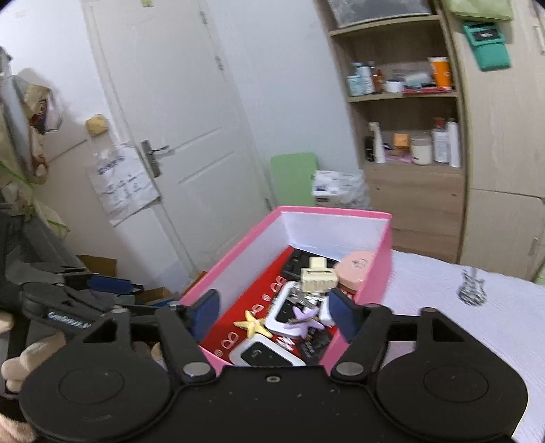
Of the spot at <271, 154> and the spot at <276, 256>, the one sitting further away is the spot at <271, 154>.
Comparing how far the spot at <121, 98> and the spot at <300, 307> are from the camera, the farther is the spot at <121, 98>.
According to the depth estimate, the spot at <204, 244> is 1.5m from the camera.
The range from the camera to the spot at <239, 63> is 1.5m.
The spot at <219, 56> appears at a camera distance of 1.5m.
